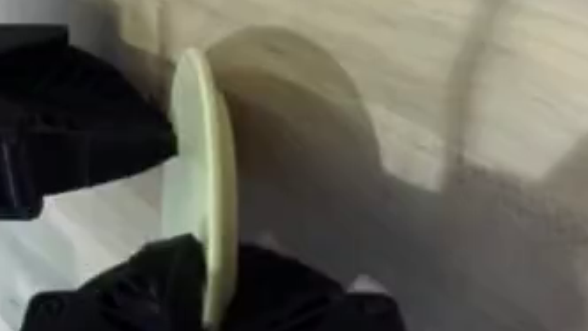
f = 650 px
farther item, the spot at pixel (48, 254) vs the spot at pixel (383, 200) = the spot at pixel (48, 254)
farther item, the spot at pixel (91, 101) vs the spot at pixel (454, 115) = the spot at pixel (91, 101)
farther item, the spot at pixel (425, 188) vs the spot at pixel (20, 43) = the spot at pixel (20, 43)
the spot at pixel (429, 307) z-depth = 21 centimetres
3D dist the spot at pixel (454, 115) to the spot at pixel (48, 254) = 26 centimetres
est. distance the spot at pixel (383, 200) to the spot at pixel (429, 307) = 4 centimetres
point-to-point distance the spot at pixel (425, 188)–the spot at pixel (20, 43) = 16 centimetres
